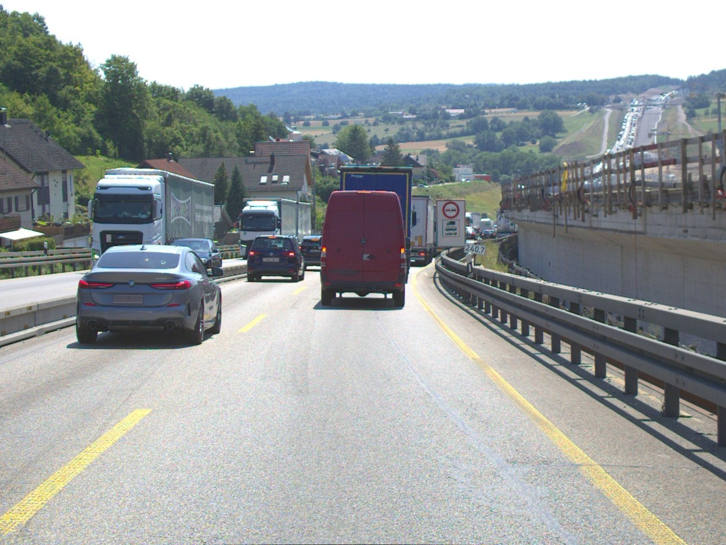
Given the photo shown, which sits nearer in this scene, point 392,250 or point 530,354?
point 530,354

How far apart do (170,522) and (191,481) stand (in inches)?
57.4

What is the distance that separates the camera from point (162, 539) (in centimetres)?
795

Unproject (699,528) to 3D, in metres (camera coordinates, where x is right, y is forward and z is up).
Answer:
(1.84, 8.53, -1.39)

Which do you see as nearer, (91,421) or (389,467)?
(389,467)

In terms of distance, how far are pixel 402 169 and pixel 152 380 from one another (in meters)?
38.9

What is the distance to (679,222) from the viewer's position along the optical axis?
38.8 metres

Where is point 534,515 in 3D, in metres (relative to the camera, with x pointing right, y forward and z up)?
(0.98, 8.94, -1.39)

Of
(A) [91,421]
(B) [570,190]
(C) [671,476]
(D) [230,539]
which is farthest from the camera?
(B) [570,190]

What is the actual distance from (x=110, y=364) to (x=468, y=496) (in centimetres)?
975

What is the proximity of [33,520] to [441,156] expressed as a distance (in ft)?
188

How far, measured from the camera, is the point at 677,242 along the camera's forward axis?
41002 mm

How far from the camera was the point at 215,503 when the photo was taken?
9.10m

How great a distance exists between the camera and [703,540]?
8.24 meters

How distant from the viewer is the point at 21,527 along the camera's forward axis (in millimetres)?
8260

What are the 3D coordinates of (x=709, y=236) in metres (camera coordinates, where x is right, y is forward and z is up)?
(7.90, 35.59, 0.81)

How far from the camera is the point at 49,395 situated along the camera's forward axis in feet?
48.8

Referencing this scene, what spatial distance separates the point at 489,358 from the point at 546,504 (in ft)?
36.6

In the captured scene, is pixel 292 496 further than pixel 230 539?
Yes

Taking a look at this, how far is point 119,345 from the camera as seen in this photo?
72.0 feet

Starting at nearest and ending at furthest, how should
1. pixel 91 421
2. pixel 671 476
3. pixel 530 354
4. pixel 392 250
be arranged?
pixel 671 476 < pixel 91 421 < pixel 530 354 < pixel 392 250

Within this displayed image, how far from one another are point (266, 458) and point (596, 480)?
2.36 metres

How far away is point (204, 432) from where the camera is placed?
12.4m
